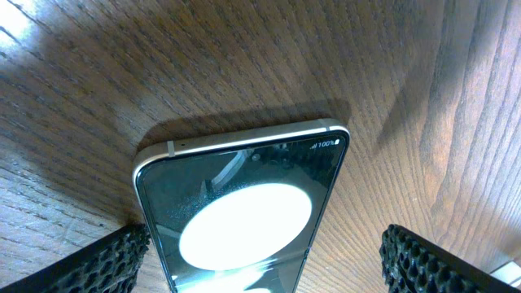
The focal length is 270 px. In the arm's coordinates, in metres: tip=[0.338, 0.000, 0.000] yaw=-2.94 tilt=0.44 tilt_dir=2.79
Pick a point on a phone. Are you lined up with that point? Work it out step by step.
Phone: at (234, 187)
Going straight down, the gripper lands at: (250, 218)
Error right in the picture ≈ -0.006 m
Error up in the picture ≈ 0.020 m
Picture right, in the arm's axes = (cos(yaw), sin(yaw)) = (cos(-2.94), sin(-2.94)) = (-0.980, -0.200)
Picture up, in the arm's axes = (-sin(yaw), cos(yaw)) = (0.200, -0.980)
Move = error right × picture right + error up × picture up = -0.006 × (-0.980, -0.200) + 0.020 × (0.200, -0.980) = (0.010, -0.018) m
Goal = tip + move = (0.338, 0.000) + (0.010, -0.018) = (0.348, -0.018) m
Length of the move = √(0.010² + (-0.018)²) = 0.021 m
Lined up (within 0.02 m)? 0.021 ≥ 0.02, so no
